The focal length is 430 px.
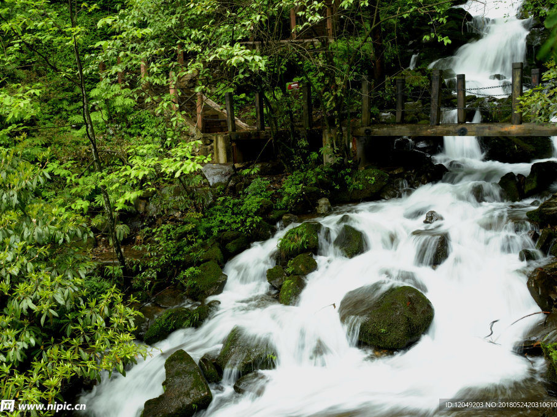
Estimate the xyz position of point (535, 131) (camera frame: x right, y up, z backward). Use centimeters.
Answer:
(474, 142, -802)

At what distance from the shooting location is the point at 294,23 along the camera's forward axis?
40.7ft

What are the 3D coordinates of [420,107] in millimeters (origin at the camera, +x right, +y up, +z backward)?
(3965, 2829, -12100)

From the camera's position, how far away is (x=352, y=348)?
6.37 meters

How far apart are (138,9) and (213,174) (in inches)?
167

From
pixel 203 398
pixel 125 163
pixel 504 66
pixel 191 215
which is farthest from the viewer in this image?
pixel 504 66

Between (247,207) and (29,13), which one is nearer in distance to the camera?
(29,13)

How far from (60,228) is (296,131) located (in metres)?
6.90

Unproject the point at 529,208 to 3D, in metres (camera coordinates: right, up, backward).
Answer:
(5.03, 0.00, -8.74)

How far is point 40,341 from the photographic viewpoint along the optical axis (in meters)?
5.02

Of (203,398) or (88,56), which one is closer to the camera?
(203,398)

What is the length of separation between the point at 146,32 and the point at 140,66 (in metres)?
2.80

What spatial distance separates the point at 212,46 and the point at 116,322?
560cm

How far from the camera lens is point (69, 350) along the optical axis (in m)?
4.99

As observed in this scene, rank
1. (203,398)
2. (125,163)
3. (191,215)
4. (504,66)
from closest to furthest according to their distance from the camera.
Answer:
(203,398)
(125,163)
(191,215)
(504,66)

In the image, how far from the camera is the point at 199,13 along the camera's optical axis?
26.2 feet

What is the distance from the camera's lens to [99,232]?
10350 mm

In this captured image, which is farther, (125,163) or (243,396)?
(125,163)

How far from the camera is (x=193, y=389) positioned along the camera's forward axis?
5.55 meters

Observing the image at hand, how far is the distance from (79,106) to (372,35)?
8.49 metres

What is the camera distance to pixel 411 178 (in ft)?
35.6

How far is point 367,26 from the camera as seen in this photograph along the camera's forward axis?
10.5 metres

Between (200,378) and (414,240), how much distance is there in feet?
15.9
